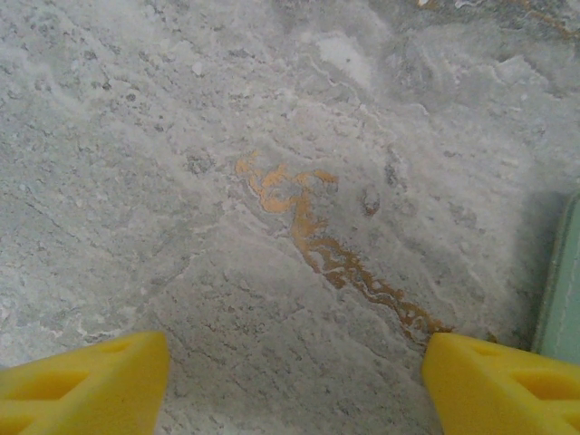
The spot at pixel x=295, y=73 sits 9.4 centimeters from the camera.
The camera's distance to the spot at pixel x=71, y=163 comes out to 10.3 centimeters.
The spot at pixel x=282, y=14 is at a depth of 9.4 centimeters.
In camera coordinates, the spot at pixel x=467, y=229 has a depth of 9.0 centimeters.
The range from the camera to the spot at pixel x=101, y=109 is 10.2 centimeters.
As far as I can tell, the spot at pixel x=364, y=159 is 9.3 centimeters from the camera.
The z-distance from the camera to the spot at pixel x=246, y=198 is 9.7 centimeters.
